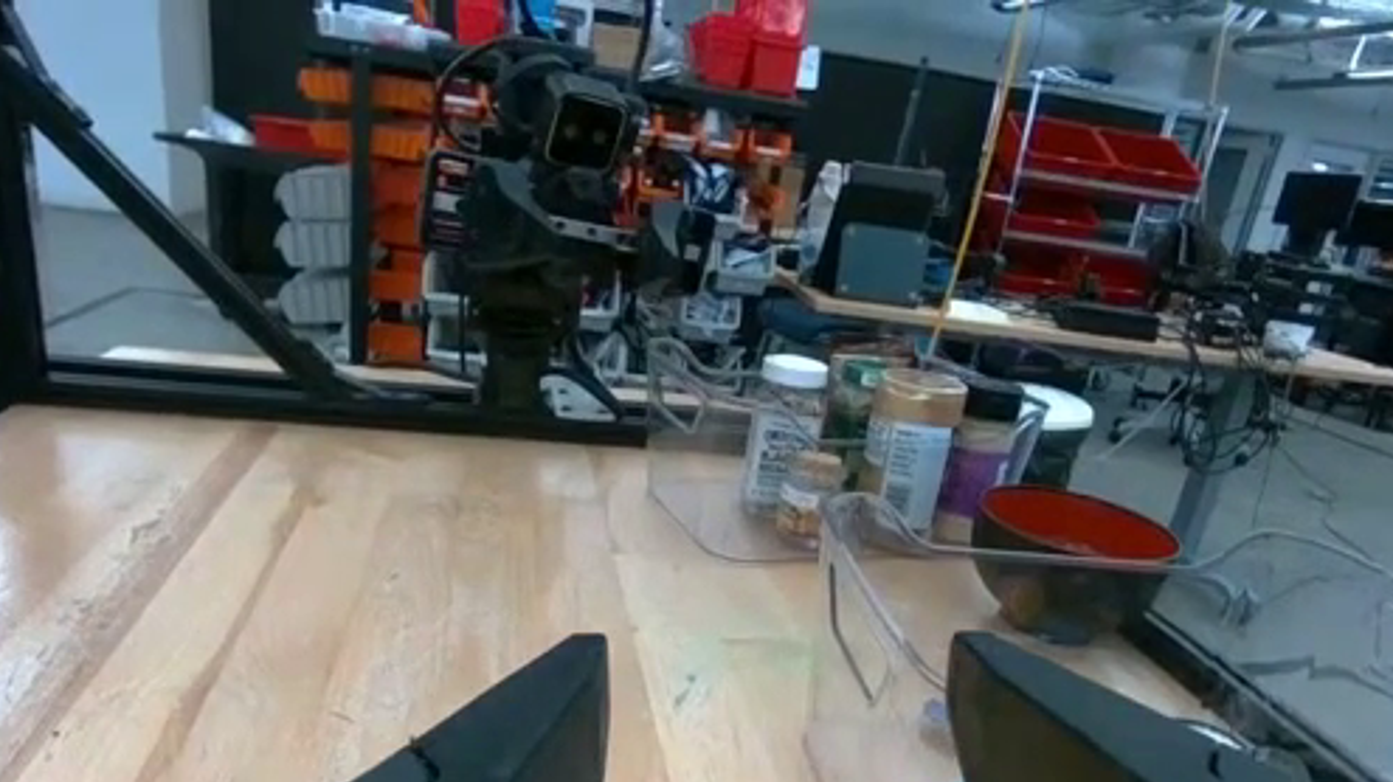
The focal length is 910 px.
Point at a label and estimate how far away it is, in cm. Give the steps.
Pixel: (918, 445)
Endpoints: (902, 514), (913, 425)
Apparent size = √((913 - 902)² + (514 - 425)²) = 90 px
Real size ≈ 6.0 cm
Distance = focal length × real size / apparent size = 910 × 6.0 / 90 = 60.7 cm
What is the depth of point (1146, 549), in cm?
52.8
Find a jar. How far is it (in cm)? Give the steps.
Pixel: (792, 378)
Endpoints: (768, 511), (799, 359)
Apparent size = √((799 - 768)² + (511 - 359)²) = 155 px
Real size ≈ 10.2 cm
Distance = focal length × real size / apparent size = 910 × 10.2 / 155 = 59.9 cm
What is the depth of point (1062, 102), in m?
4.647
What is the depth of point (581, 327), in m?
0.766
